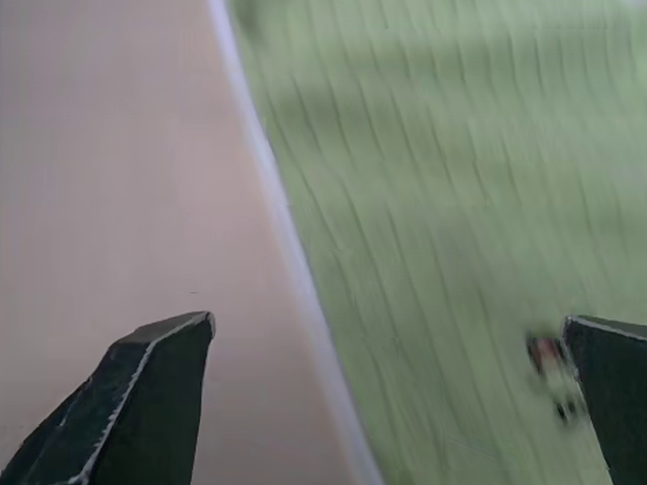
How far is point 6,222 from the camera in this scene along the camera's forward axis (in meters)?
0.21

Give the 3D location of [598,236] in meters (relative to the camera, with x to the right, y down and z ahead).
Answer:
(0.120, -0.003, 0.232)

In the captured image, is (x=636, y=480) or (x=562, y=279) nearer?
(x=636, y=480)

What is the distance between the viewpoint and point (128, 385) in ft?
0.22

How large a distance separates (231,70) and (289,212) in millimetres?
81

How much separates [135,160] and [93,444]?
0.19 metres

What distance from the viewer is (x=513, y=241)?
0.22 metres

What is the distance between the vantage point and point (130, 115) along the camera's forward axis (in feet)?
0.80

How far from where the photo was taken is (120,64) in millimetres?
258

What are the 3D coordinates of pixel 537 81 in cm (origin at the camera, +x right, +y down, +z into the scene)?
(10.8, -8.1, 27.3)

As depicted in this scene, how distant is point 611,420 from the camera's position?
8.4cm

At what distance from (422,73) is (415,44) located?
0.02 metres

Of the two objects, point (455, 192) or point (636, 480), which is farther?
point (455, 192)

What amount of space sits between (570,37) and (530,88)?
0.05 m

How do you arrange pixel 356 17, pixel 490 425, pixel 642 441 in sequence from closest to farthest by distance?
pixel 642 441, pixel 490 425, pixel 356 17

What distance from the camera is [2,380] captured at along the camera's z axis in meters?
0.19

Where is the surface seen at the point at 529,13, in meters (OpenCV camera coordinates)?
(0.113, -0.126, 0.300)

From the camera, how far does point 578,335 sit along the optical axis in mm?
96

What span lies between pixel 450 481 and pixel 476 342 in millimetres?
51

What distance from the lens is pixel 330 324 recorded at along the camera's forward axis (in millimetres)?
205

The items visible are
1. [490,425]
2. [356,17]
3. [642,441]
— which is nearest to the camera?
[642,441]

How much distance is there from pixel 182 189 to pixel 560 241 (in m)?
0.16

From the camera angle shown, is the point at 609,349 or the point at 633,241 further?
the point at 633,241
